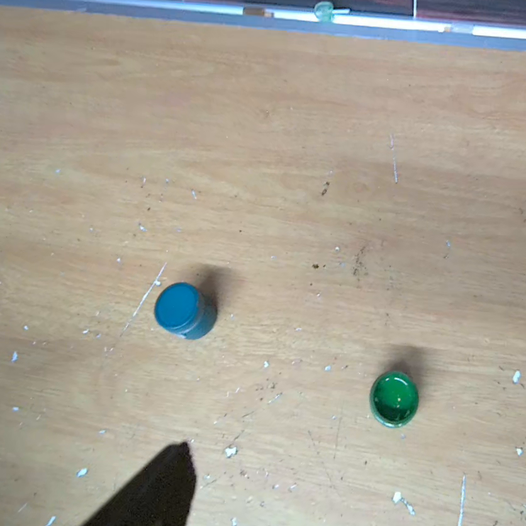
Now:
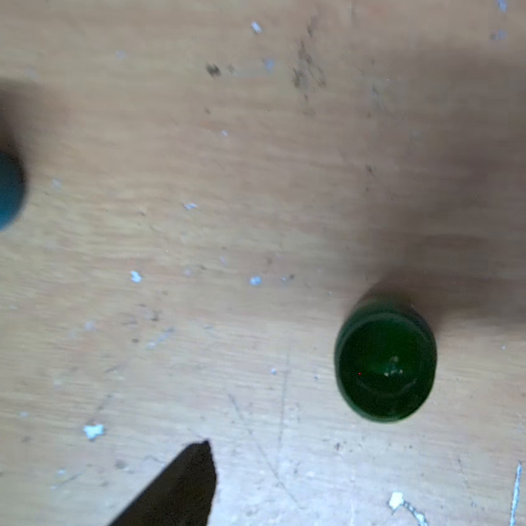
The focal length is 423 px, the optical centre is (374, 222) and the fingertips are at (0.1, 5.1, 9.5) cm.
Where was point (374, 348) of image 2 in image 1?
[389, 390]
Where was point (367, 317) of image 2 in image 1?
[385, 379]
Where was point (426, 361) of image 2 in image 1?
[415, 402]
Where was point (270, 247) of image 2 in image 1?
[336, 351]
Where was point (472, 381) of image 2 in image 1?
[437, 425]
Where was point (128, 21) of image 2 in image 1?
[277, 243]
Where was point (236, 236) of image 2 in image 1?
[319, 345]
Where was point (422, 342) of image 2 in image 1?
[413, 393]
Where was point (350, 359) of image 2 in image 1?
[378, 395]
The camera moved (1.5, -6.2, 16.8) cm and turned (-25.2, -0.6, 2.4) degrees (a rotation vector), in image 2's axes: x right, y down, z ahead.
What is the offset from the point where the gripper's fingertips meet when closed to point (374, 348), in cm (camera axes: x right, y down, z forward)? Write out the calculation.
In image 1: (389, 390)
Lens distortion: small, but non-square pixels can throw off triangulation
Depth ≈ 12.6 cm
Right of the camera ≈ 0.0 cm
Down from the camera ≈ 3.5 cm
Offset = (right, down, depth) - fingertips = (0.0, 3.5, 12.6) - (0.1, 5.1, 9.5) = (-0.1, -1.6, 3.1) cm
If I closed now, would that point be between the fingertips? no
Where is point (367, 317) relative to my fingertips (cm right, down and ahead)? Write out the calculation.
In image 1: (385, 379)
Lens distortion: small, but non-square pixels can throw off triangulation
Depth ≈ 12.6 cm
Right of the camera ≈ -0.2 cm
Down from the camera ≈ 2.6 cm
Offset = (right, down, depth) - fingertips = (-0.2, 2.6, 12.6) - (0.1, 5.1, 9.5) = (-0.3, -2.5, 3.1) cm
If I closed now, would that point be between the fingertips? no
